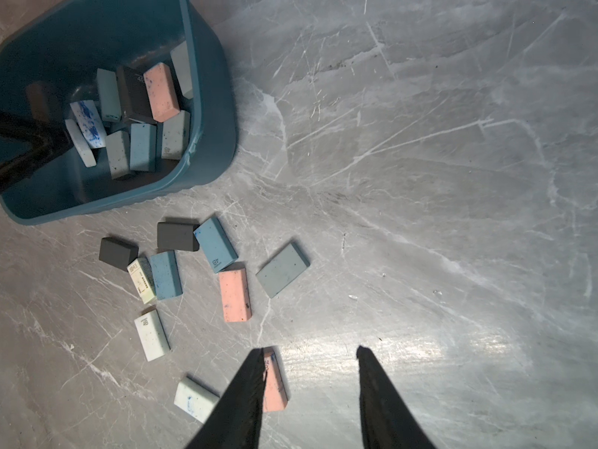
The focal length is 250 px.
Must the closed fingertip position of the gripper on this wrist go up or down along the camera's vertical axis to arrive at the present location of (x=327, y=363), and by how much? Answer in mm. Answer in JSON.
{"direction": "down", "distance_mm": 64}

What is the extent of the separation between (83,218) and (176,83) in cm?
19.4

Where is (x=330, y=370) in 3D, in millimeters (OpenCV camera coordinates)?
(28, 118, 219)

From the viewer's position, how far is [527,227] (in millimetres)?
167

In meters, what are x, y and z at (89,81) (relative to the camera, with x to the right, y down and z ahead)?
(-0.235, -0.151, 0.292)

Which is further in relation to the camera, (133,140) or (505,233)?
(133,140)

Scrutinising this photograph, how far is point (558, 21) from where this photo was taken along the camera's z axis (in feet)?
0.512

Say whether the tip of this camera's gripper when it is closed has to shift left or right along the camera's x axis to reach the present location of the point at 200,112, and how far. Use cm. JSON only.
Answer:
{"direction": "left", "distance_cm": 7.2}

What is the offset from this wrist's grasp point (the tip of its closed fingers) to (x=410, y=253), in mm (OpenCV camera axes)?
(83, -28, 97)

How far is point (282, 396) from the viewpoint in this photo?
0.229 metres

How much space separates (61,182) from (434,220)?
38.9 cm

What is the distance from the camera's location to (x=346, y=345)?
0.214m

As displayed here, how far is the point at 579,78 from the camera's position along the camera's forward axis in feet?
0.504

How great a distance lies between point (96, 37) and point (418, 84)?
29.6 centimetres

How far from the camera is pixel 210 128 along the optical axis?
188 mm

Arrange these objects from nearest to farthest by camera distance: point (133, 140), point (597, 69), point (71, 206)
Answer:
point (597, 69) → point (133, 140) → point (71, 206)

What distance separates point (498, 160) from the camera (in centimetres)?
17.1

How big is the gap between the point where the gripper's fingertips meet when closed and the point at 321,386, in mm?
153

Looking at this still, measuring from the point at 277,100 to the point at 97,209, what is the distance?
0.178 m

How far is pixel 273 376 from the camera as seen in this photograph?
0.749 ft

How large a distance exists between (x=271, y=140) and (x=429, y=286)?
0.575 ft

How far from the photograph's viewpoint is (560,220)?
160 millimetres

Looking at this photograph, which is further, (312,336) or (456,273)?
(312,336)

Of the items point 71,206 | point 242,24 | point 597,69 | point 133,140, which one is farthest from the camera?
point 71,206

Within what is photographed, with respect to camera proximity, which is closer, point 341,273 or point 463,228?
point 463,228

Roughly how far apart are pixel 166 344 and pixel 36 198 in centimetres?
19.3

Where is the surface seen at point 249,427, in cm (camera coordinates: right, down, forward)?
(-1.5, 5.6, 7.7)
